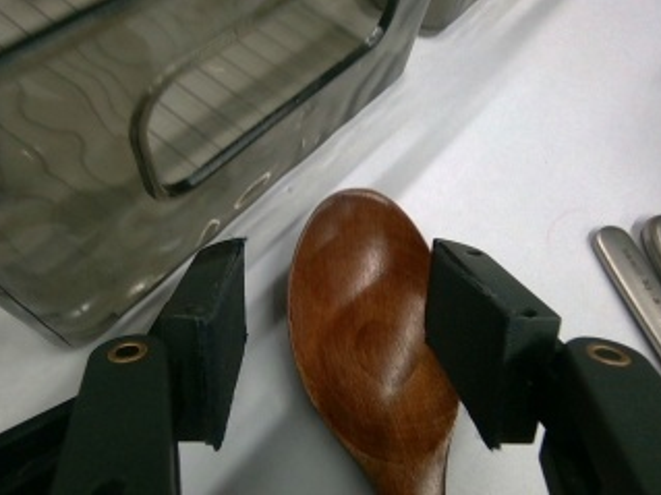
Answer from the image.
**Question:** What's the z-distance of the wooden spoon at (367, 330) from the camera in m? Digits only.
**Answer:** 0.098

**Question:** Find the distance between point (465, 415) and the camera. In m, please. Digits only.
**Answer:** 0.110

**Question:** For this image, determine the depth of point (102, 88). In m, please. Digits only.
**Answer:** 0.060

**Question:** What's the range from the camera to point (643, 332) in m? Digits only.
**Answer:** 0.133

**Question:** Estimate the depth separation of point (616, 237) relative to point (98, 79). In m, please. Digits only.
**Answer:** 0.084

